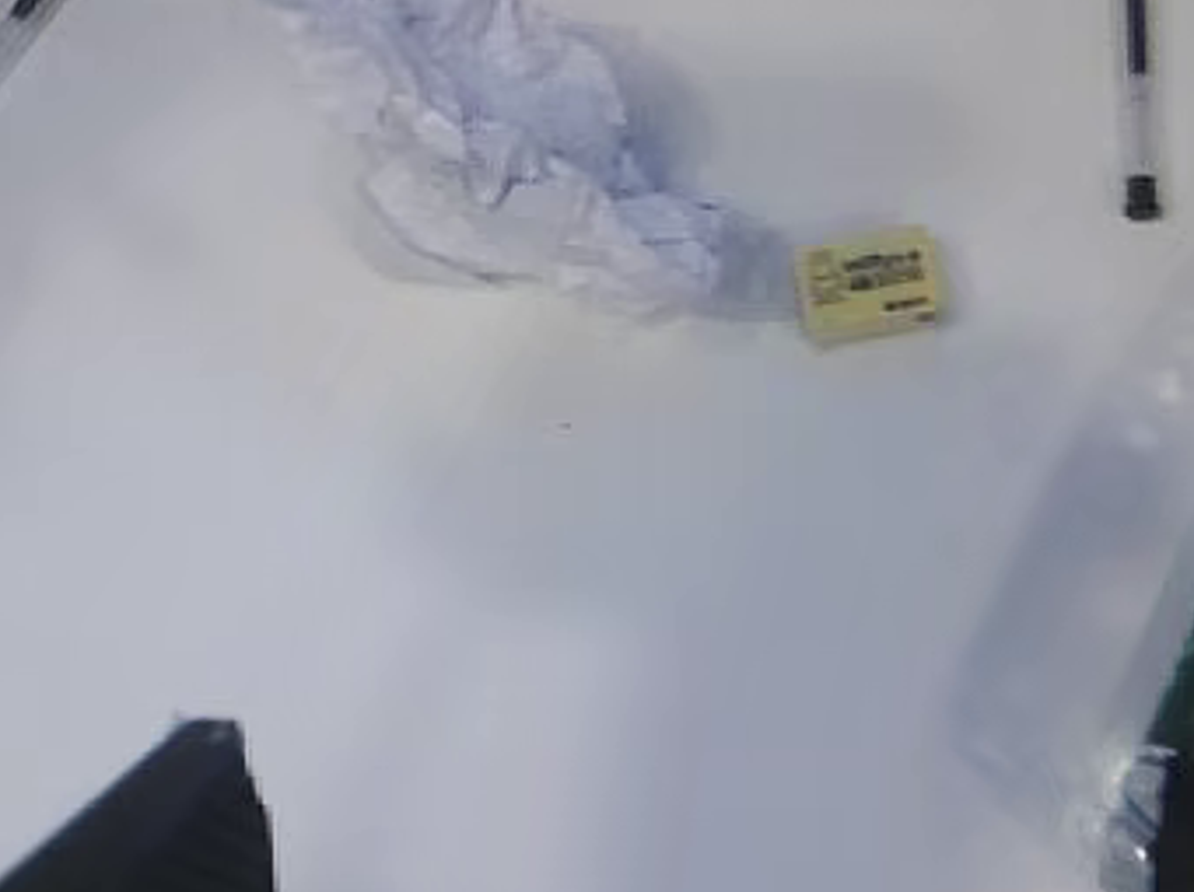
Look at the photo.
The breadth of the small yellow eraser @ (873, 285) is about 2.4 centimetres.
The estimated length of the small yellow eraser @ (873, 285) is 3.4 centimetres.
Looking through the camera, the crumpled waste paper @ (502, 134) is about 36.3 centimetres away.
From the lens, the small yellow eraser @ (873, 285) is about 39.3 centimetres away.
